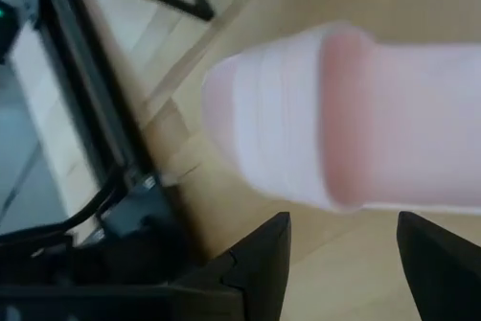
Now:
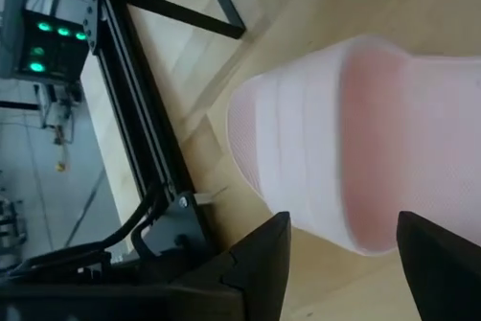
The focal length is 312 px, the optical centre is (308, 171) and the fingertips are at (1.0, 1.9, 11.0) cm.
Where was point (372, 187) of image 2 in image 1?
[346, 157]
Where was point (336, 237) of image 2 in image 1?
[316, 201]
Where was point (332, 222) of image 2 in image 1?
[313, 191]
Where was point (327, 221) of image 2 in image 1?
[308, 190]
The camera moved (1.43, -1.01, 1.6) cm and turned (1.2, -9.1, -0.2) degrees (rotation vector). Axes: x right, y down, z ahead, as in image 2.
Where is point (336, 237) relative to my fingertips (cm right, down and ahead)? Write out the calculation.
Same point in image 1: (316, 201)
Lens distortion: small
With the camera's turn undone = (316, 201) rotated by (-1.2, 9.1, 0.2) degrees = (366, 208)
Parallax in x = 366 - 336 = 30 px
Pixels from centre = 366 - 308 = 58 px
Depth = (focal length * move right - pixels from centre * move ahead) / parallax = (312 * 1.43 - 58 * 1.6) / 30 = (446.16 - 92.8) / 30 = 353.36 / 30 = 11.8 cm
Right of the camera = (x - centre x) * depth / focal length = (336 - 308) * 11.8 / 312 = 1.1 cm
Down from the camera = (y - centre y) * depth / focal length = (237 - 171) * 11.8 / 312 = 2.5 cm
From the fingertips = (right, down, depth) - fingertips = (1.1, 2.5, 11.8) - (1.0, 1.9, 11.0) = (0.1, 0.6, 0.8) cm
Between the fingers? maybe
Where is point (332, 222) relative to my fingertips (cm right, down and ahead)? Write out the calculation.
Same point in image 1: (313, 191)
Lens distortion: small
With the camera's turn undone = (313, 191) rotated by (-1.2, 9.1, 0.2) degrees = (363, 198)
Parallax in x = 363 - 332 = 31 px
Pixels from centre = 363 - 308 = 55 px
Depth = (focal length * move right - pixels from centre * move ahead) / parallax = (312 * 1.43 - 55 * 1.6) / 31 = (446.16 - 88) / 31 = 358.16 / 31 = 11.6 cm
Right of the camera = (x - centre x) * depth / focal length = (332 - 308) * 11.6 / 312 = 0.9 cm
Down from the camera = (y - centre y) * depth / focal length = (222 - 171) * 11.6 / 312 = 1.9 cm
From the fingertips = (right, down, depth) - fingertips = (0.9, 1.9, 11.6) - (1.0, 1.9, 11.0) = (-0.1, 0.0, 0.6) cm
Between the fingers? maybe
